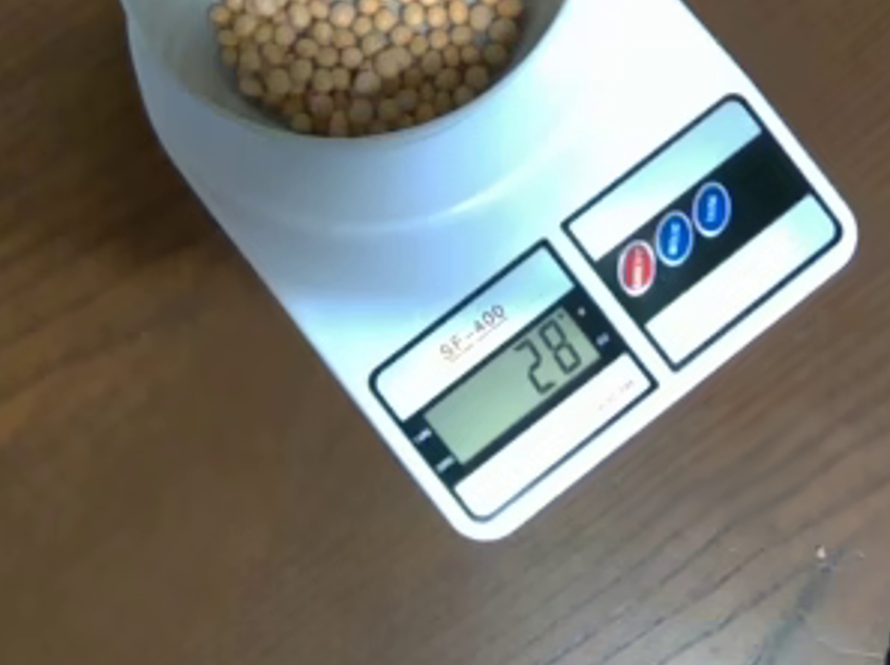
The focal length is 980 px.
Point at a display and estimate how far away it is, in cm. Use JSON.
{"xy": [552, 354], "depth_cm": 28.6}
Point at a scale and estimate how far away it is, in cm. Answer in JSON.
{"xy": [531, 256], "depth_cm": 28.7}
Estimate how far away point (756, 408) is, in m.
0.30
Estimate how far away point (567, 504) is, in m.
0.30
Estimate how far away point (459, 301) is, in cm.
28.5
